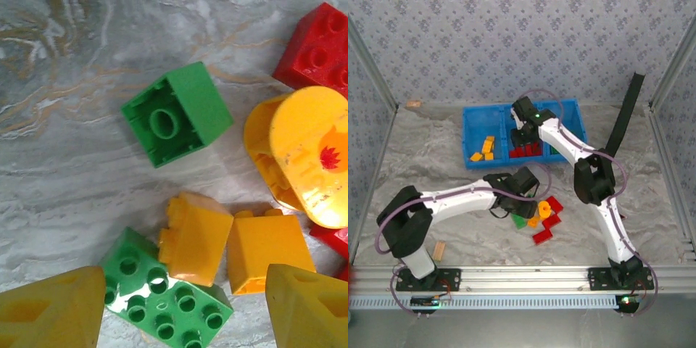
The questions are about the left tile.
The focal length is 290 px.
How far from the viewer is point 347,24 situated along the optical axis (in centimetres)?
12.1

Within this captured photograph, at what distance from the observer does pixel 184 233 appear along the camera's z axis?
0.114m

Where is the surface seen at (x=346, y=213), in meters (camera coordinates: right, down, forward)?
(0.074, 0.017, 0.120)

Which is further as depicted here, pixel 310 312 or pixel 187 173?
pixel 187 173

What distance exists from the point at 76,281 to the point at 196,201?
0.060 meters

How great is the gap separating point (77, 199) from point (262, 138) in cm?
9.1

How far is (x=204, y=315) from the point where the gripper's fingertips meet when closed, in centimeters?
4.9

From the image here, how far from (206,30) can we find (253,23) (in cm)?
2.3

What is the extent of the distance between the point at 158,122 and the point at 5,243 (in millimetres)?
93

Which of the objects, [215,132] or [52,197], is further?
[52,197]

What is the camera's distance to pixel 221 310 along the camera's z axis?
0.434ft

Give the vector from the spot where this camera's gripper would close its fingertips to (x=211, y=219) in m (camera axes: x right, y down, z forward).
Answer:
(0.012, -0.017, 0.021)

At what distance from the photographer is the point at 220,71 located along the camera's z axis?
137mm

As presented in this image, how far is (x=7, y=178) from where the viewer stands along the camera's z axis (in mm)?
133

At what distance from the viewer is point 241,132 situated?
142 millimetres

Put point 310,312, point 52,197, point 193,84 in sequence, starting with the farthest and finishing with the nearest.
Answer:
point 52,197 → point 193,84 → point 310,312

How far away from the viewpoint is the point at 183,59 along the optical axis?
13.5 centimetres

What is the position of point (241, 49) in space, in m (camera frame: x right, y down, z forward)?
(0.033, -0.061, 0.137)

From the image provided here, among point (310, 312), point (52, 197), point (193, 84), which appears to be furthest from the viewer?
point (52, 197)

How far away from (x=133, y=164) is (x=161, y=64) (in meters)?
0.050

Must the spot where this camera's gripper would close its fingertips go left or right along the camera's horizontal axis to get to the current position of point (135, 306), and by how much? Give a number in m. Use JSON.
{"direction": "left", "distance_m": 0.020}

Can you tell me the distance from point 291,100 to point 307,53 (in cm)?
2.7

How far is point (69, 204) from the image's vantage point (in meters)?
0.138

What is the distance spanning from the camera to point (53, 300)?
69mm

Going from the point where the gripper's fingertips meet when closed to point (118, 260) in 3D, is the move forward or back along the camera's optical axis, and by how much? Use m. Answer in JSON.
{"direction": "forward", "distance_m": 0.029}

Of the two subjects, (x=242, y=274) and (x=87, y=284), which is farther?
(x=242, y=274)

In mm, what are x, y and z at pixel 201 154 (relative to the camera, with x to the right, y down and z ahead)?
(14, -10, 142)
